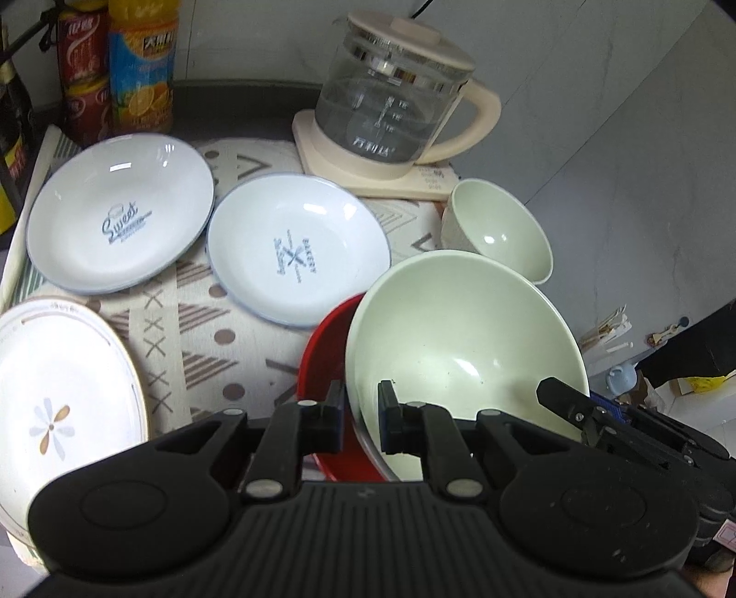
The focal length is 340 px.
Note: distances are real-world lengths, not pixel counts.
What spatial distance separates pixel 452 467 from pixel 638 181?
3.091ft

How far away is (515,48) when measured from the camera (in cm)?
41.8

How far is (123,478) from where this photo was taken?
5.2 cm

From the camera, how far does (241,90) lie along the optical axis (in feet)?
1.203

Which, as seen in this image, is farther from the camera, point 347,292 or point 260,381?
point 347,292

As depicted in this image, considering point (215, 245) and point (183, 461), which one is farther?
point (215, 245)

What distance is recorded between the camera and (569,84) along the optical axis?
0.513 meters

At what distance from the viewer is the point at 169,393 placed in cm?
22.4

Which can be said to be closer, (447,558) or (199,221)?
(447,558)

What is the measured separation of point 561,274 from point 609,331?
0.355 metres

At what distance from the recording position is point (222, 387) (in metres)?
0.243

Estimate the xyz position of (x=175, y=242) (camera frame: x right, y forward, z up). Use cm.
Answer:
(-16.9, 27.0, 5.8)

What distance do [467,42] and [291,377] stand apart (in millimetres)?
536

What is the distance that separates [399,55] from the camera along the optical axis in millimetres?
248

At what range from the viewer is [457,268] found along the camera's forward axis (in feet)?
0.647

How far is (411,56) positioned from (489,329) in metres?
0.245

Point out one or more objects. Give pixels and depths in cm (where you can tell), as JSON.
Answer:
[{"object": "red bowl", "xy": [322, 350], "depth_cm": 21.2}, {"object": "glass kettle", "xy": [391, 106]}, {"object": "small pale green bowl", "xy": [497, 230], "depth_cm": 41.0}, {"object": "flat flowered plate", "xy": [55, 391]}]

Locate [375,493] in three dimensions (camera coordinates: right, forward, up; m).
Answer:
(0.002, 0.058, -0.035)
